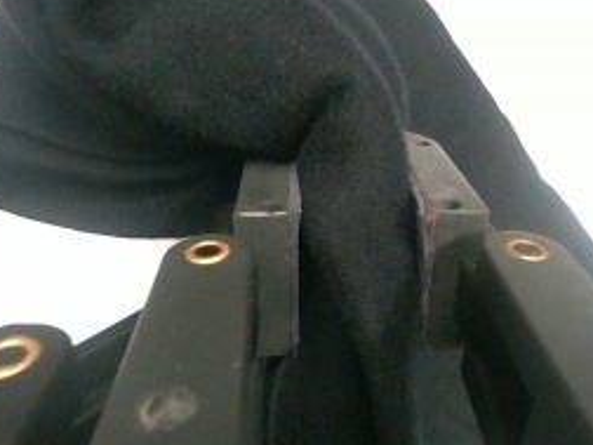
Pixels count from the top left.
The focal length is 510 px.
Depth estimate for pixel (182, 198), please.
I'd estimate 12.0 centimeters.

How far is it from pixel (502, 281) over to pixel (231, 142)?
Roughly 5.7 centimeters.

How far back from the lens is pixel (377, 236)?
I'd estimate 9.1 centimeters.

Give me the range from the camera to pixel (436, 163).
That's 10.2 centimeters.

What depth does the camera see pixel (67, 114) at?
11.0 centimeters from the camera.

Which is nearest the camera out of pixel (231, 142) and pixel (502, 281)?
The closer one is pixel (502, 281).

I'd like the distance from the camera to pixel (584, 290).
That's 6.8 centimeters.

